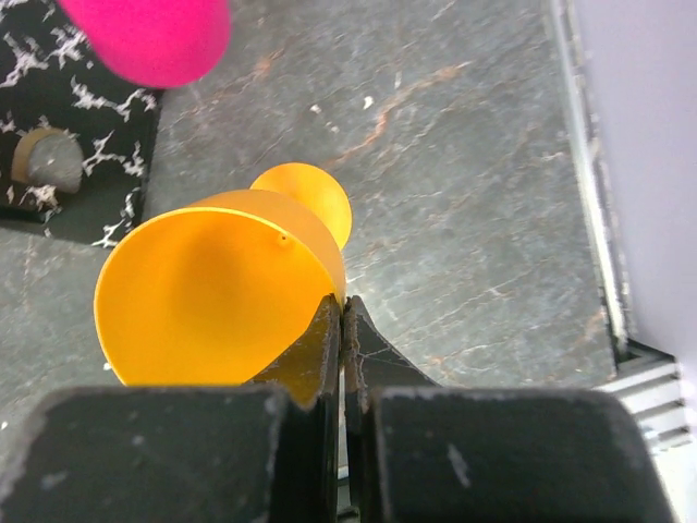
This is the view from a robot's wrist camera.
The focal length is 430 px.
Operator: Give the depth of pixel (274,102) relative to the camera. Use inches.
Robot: Pixel (274,102) sits about 14.5 in away.
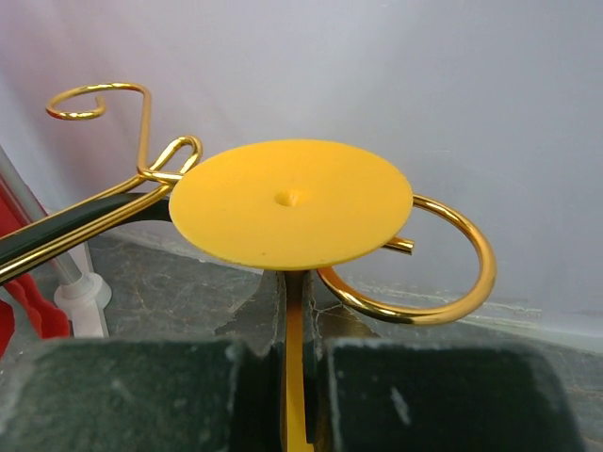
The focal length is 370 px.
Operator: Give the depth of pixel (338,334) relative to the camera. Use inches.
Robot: Pixel (338,334) sits about 3.0 in away.
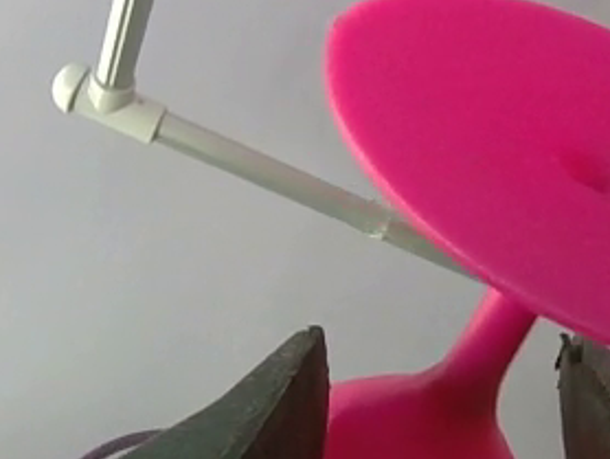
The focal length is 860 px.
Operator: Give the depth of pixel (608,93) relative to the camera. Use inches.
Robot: Pixel (608,93) sits about 4.9 in away.
